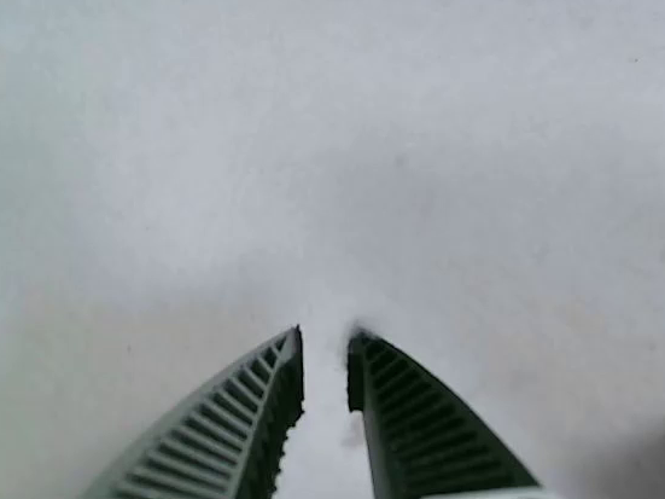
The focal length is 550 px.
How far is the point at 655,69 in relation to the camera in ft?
0.649

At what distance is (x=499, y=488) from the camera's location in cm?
8.3

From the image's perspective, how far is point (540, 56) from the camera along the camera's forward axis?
0.644ft

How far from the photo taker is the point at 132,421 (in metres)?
0.156

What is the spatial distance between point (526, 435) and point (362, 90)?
121mm

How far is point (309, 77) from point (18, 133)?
97 millimetres

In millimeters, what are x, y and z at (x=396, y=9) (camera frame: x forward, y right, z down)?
(197, 23, -87)

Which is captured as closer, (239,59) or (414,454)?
(414,454)

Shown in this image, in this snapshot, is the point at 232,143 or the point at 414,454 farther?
the point at 232,143

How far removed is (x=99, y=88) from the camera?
18.2cm

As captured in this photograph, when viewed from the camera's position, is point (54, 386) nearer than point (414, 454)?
No

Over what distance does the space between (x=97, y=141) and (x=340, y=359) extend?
0.344 feet

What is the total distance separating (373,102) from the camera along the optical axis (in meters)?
0.187

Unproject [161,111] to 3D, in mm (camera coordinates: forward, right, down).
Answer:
(181, -57, -46)

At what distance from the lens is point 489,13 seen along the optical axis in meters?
0.199

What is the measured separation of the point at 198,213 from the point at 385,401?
0.311 feet

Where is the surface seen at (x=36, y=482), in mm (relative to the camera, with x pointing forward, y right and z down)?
(151, -81, 63)

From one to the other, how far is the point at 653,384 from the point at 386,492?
11.9 centimetres

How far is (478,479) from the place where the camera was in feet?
0.274

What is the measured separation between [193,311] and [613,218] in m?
0.138

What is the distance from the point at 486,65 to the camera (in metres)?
0.194
